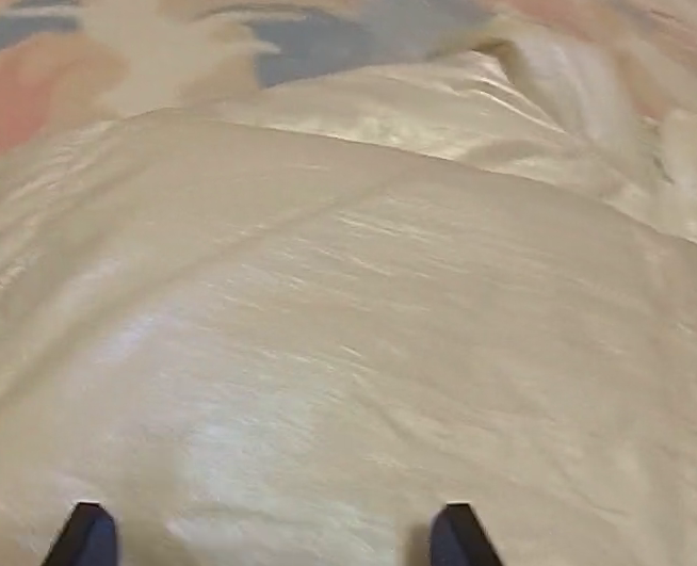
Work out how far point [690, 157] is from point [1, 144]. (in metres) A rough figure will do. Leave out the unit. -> 0.44
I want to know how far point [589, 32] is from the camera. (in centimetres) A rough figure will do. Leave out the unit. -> 54
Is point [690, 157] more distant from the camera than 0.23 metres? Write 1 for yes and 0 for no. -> 1
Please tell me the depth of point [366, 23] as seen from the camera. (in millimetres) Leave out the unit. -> 431
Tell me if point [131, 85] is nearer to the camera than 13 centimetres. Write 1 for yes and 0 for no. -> 0
